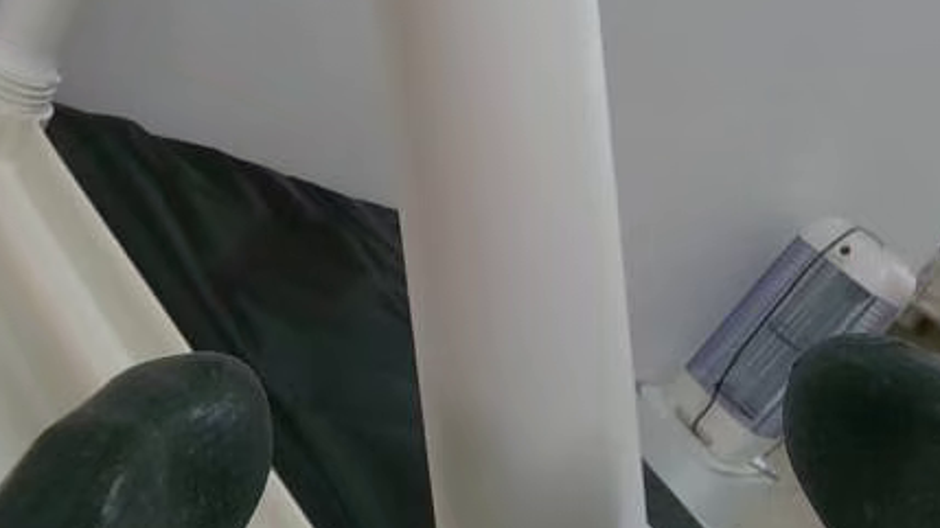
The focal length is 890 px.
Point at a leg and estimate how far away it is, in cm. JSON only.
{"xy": [498, 338], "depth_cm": 13.0}
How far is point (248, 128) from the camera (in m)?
0.744
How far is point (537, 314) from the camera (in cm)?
13.0
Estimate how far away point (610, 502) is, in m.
0.132
